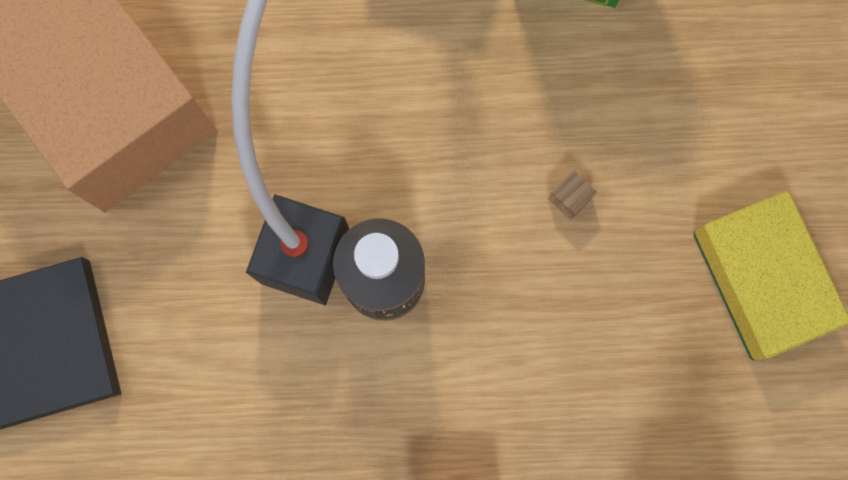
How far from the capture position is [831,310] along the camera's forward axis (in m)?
0.779

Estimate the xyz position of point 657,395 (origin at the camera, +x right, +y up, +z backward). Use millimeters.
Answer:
(187, -125, -806)

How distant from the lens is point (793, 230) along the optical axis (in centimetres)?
78.9

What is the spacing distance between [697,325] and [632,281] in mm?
63

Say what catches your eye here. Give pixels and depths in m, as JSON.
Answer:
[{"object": "cube", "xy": [572, 195], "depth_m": 0.807}]

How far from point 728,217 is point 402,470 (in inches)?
12.82

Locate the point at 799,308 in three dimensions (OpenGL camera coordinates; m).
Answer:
(0.291, -0.053, -0.779)

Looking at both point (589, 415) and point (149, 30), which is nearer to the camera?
point (589, 415)

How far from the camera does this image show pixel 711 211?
83.1 centimetres

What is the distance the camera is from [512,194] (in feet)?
2.737

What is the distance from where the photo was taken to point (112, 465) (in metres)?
0.798

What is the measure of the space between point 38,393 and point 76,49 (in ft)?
0.880

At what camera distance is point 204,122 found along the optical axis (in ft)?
2.653

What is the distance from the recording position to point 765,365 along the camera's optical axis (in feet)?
2.658

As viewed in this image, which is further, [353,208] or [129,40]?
[353,208]

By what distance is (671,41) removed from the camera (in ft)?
2.809

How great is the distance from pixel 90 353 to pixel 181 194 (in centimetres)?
14.8

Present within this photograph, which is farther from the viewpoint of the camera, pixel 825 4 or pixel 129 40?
pixel 825 4
